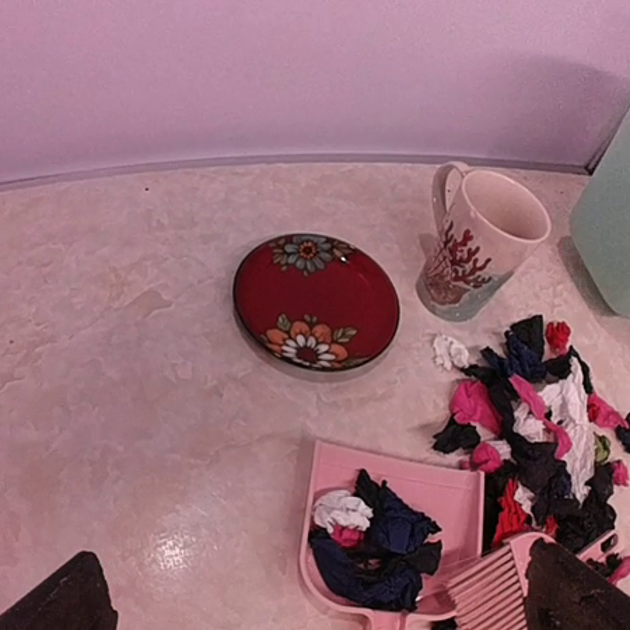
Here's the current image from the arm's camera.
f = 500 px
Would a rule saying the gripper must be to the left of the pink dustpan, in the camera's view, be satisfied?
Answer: yes
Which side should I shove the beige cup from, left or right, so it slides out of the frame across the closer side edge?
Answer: left
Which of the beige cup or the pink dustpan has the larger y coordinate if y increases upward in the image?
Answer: the beige cup
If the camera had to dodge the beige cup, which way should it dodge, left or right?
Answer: left
